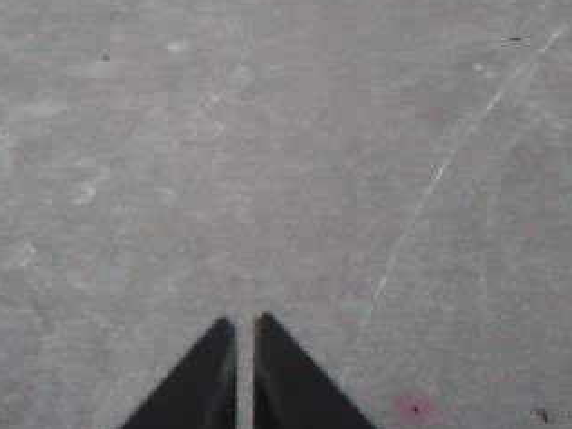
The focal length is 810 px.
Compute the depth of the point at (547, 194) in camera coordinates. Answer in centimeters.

34.3 cm from the camera.

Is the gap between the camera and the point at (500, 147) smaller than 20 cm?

No

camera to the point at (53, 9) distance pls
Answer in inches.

Its depth is about 19.8 in.

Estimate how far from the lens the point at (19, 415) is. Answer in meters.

It's roughly 0.257 m from the lens.

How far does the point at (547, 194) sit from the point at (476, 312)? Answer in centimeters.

About 7.8 cm, straight-line.

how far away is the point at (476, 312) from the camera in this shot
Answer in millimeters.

Looks like 292 mm.

